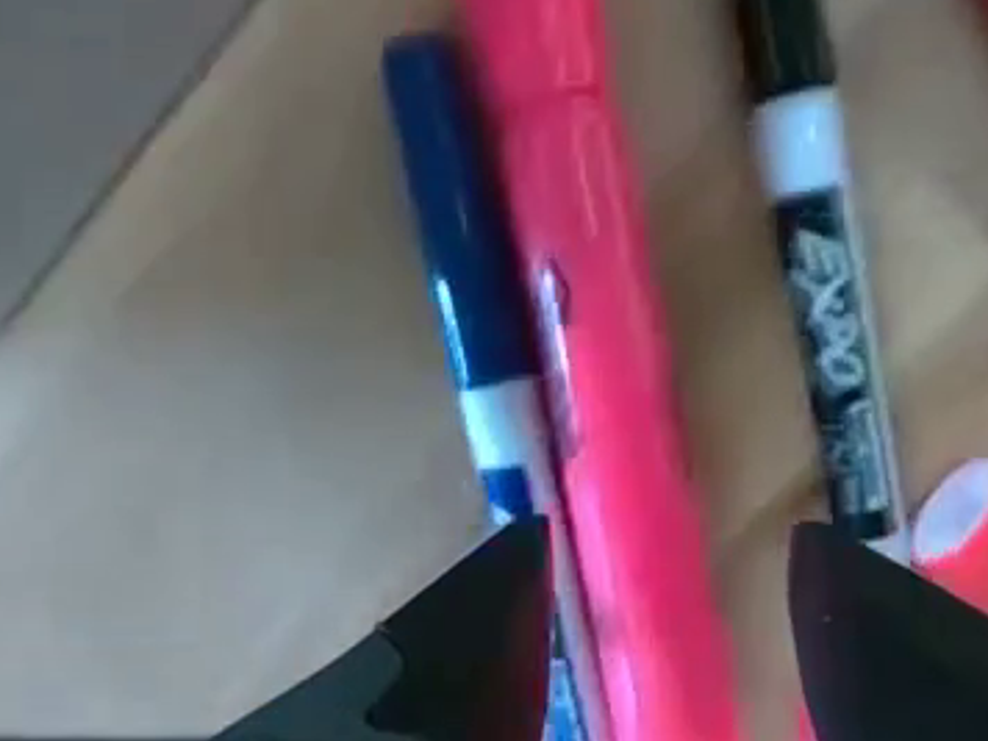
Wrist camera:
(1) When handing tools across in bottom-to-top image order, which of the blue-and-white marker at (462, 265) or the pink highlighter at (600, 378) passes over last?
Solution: The blue-and-white marker.
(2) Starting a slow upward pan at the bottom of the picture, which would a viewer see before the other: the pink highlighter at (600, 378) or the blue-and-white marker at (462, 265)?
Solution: The pink highlighter.
